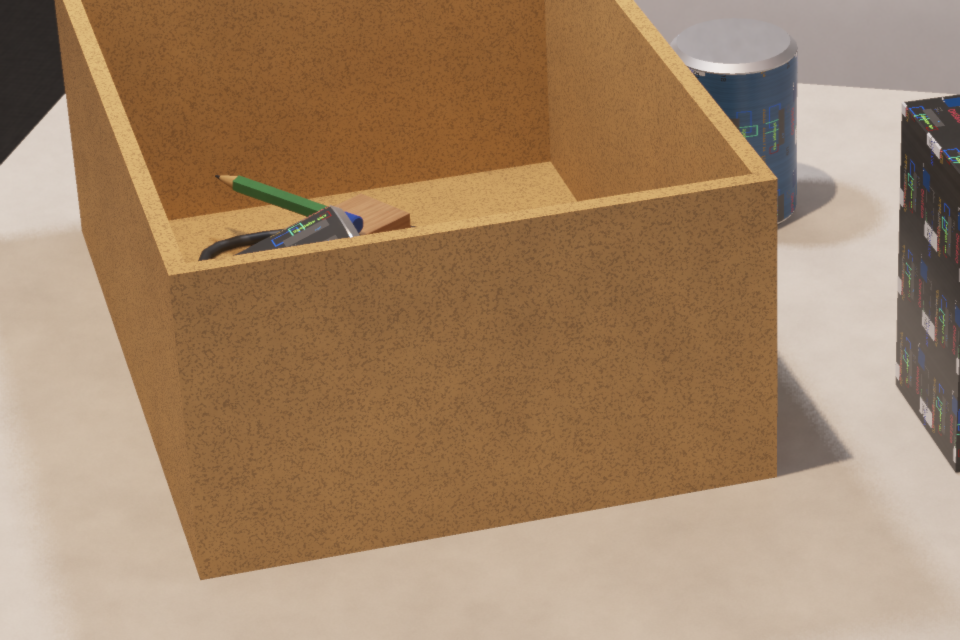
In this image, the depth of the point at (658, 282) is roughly 1.5 meters.
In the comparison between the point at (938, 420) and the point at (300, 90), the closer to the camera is the point at (938, 420).
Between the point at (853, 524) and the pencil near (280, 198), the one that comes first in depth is the point at (853, 524).
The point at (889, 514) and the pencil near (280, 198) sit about 0.4 meters from each other.
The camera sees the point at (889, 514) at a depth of 1.6 meters.
